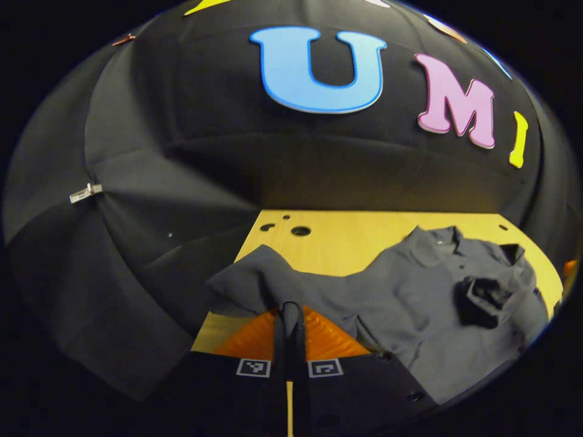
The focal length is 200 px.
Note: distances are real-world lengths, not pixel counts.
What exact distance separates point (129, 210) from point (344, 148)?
622 mm

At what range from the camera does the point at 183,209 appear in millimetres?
520

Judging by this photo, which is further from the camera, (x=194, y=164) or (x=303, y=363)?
(x=194, y=164)

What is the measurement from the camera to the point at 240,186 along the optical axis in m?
0.57

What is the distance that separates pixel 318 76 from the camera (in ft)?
1.07

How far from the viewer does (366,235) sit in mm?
499

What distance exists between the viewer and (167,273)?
0.51 m

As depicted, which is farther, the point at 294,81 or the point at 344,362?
the point at 294,81

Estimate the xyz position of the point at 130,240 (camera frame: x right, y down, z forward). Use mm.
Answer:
(-471, 68, 421)

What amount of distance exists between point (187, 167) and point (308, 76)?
424mm

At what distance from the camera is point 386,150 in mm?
445

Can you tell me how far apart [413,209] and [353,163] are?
0.32m

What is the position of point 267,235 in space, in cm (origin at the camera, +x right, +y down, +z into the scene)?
(-6.5, 5.1, 52.2)

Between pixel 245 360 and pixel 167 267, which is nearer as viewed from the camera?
pixel 245 360

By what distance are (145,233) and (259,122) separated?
47.6 centimetres

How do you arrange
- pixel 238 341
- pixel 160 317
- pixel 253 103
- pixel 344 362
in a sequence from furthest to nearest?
pixel 160 317 > pixel 253 103 > pixel 238 341 > pixel 344 362

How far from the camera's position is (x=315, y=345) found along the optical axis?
3.12 inches

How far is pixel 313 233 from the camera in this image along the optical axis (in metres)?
0.52

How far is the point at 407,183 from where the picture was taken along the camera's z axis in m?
0.52

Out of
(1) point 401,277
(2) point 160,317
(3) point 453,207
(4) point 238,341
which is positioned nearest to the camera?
(4) point 238,341

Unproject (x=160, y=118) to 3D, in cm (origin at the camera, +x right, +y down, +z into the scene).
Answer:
(-36.1, -31.5, 37.7)

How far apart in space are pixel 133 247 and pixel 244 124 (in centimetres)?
50.1
